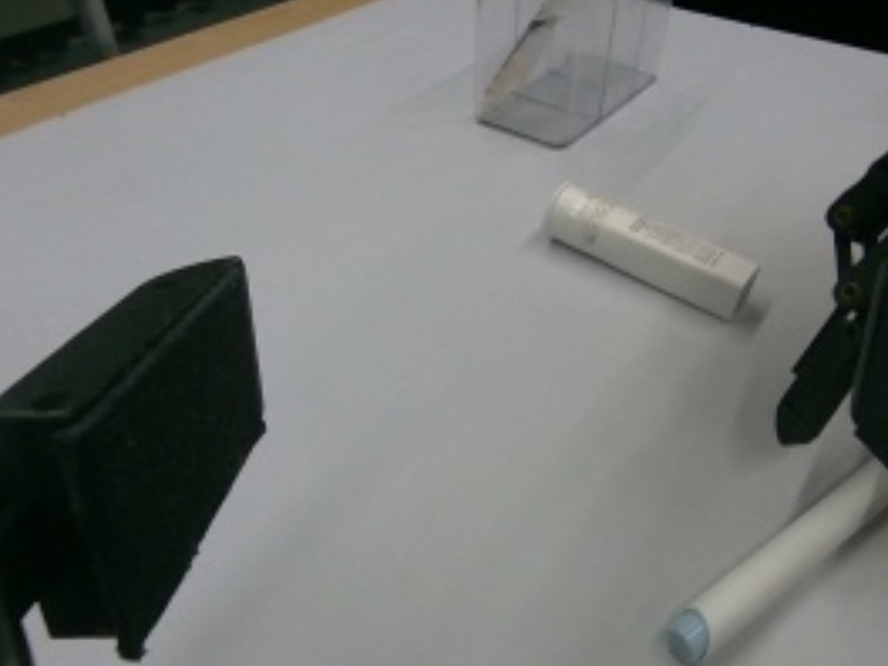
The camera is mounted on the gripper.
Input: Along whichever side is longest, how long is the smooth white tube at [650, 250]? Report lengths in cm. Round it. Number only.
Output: 9
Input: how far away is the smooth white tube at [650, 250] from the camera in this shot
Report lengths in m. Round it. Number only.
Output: 0.30
